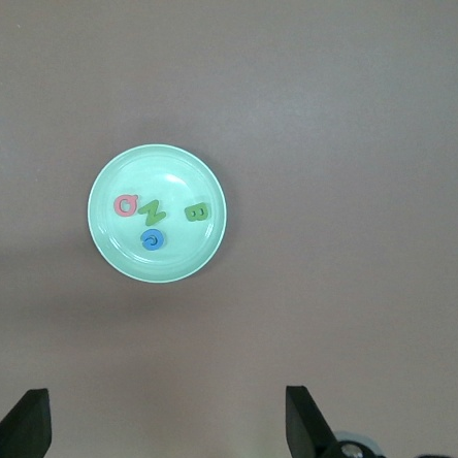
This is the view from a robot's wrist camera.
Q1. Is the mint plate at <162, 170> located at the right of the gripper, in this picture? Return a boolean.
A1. False

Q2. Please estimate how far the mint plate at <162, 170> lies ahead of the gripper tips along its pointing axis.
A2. 43.0 centimeters more.

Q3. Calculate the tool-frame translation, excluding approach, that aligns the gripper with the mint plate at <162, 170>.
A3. Go 3.1 centimeters left and 12.4 centimeters up.

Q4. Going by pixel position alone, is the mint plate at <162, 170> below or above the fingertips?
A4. In the shot, the mint plate at <162, 170> is above the fingertips.

